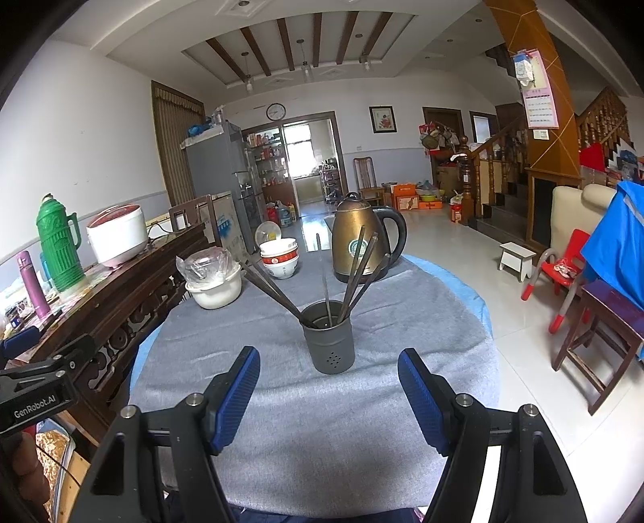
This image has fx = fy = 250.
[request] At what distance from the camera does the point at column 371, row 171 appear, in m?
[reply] 4.37 metres.
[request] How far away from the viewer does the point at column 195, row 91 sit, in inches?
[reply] 99 inches.
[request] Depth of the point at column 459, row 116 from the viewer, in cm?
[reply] 386 centimetres.
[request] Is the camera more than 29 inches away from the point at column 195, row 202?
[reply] Yes.
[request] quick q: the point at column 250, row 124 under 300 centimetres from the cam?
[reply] No.
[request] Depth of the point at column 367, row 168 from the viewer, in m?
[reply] 4.35 metres.
